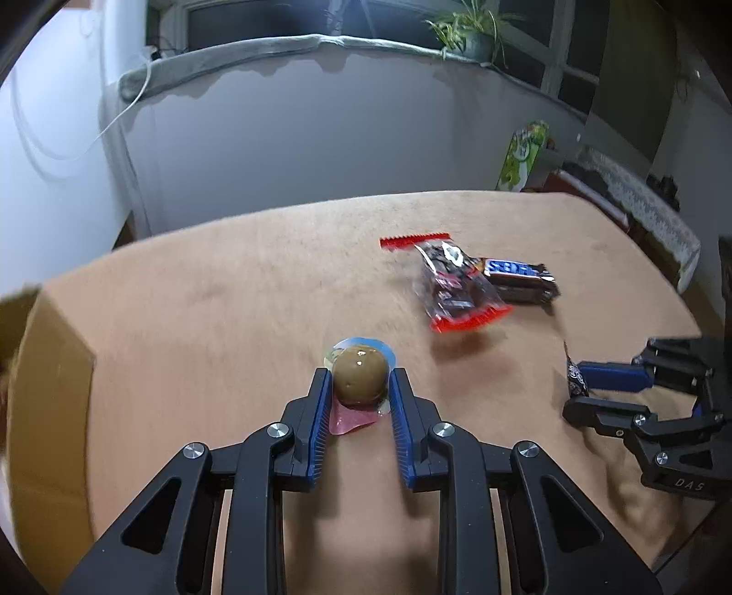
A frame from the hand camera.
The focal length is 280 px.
Question: Find a green bag and give the pixel.
Answer: (522, 156)

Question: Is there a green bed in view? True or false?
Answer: false

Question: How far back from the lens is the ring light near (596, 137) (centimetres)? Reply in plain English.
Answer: I'd need a view that shows the ring light, and this one doesn't.

Question: Estimate the distance from the camera to pixel (469, 408). Report lengths in centimetres. Reply in plain English.
Answer: Pixel (469, 408) has a depth from the camera of 12.8 cm.

Question: the depth at pixel (469, 280) (centimetres)? Reply in plain English.
Answer: The distance between the lens and pixel (469, 280) is 15.5 cm.

Question: At which pixel can you see a black sachet, and how far away, in centimetres?
Answer: (574, 378), 11.7 cm

Question: What's the depth of the tan tablecloth near (206, 298) in this frame (centimetres)? Reply in plain English.
Answer: Along the camera's viewing axis, the tan tablecloth near (206, 298) is 15.8 cm out.

